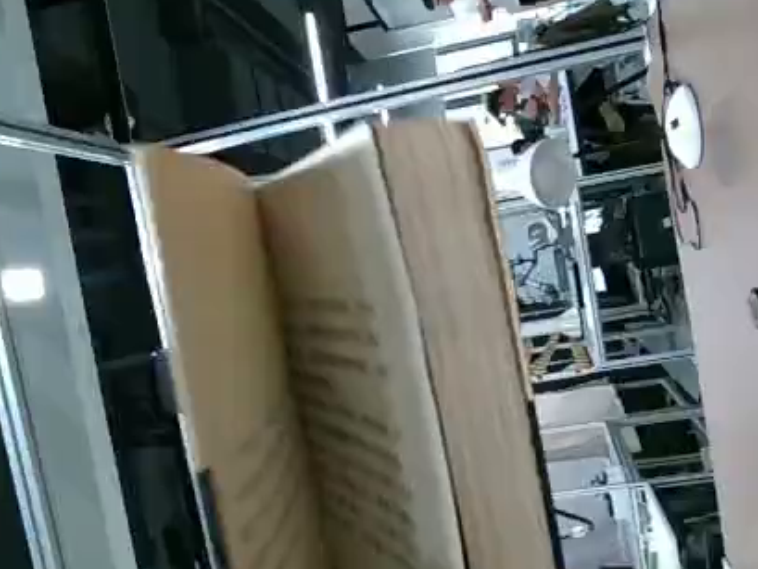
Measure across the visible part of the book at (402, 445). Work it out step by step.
Physical span ≈ 6.5 cm
Edges: (206, 481), (533, 422)
Span in pixels = √((533 − 206)² + (481 − 422)²) = 332 px
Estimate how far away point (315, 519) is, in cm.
19.0
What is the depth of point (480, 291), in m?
0.143
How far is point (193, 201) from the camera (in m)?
0.157
